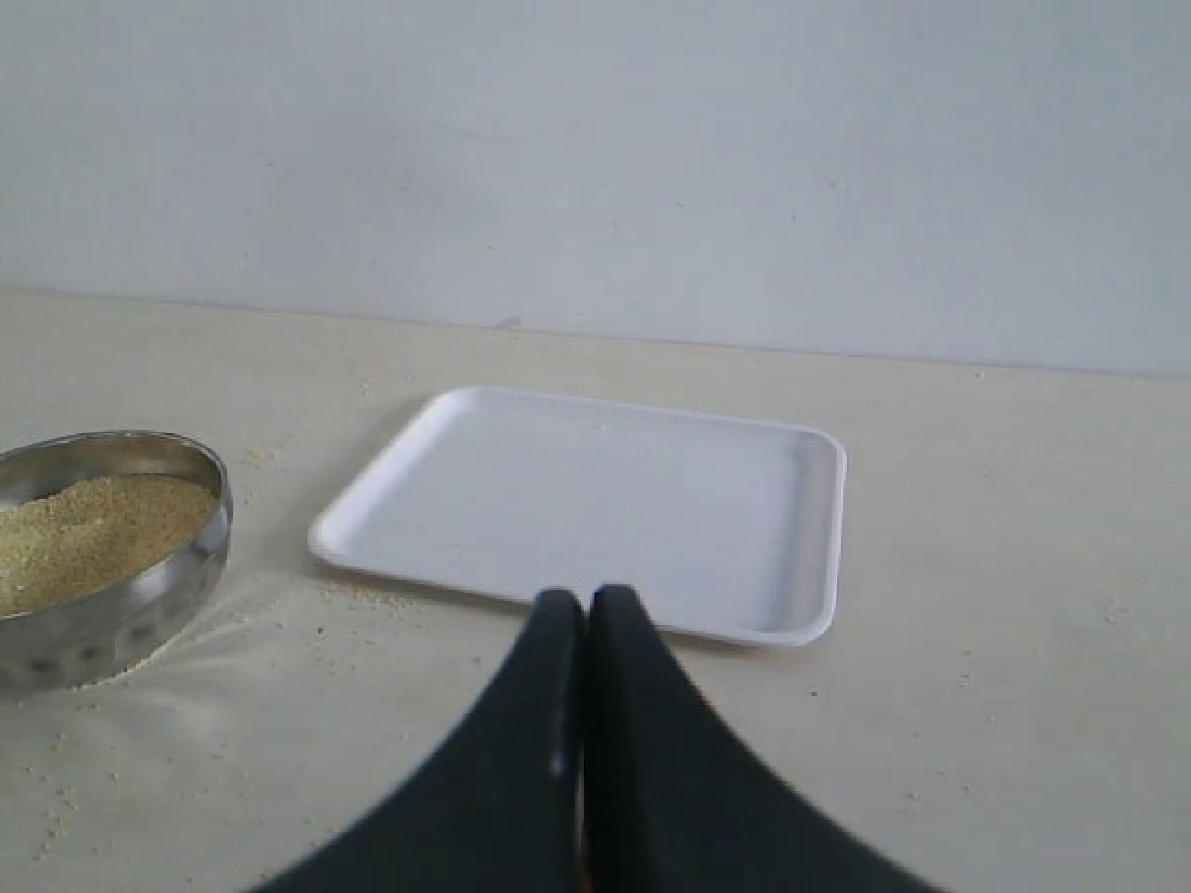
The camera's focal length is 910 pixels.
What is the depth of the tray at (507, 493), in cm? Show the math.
Actual size ≈ 26.5 cm
Edges: (356, 479), (839, 544)
Apparent size = √((839 - 356)² + (544 - 479)²) = 487 px
Distance = focal length × actual size / apparent size = 910 × 26.5 / 487 = 49.5 cm
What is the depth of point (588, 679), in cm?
9.4
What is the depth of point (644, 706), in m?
0.086
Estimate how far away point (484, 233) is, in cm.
69.7
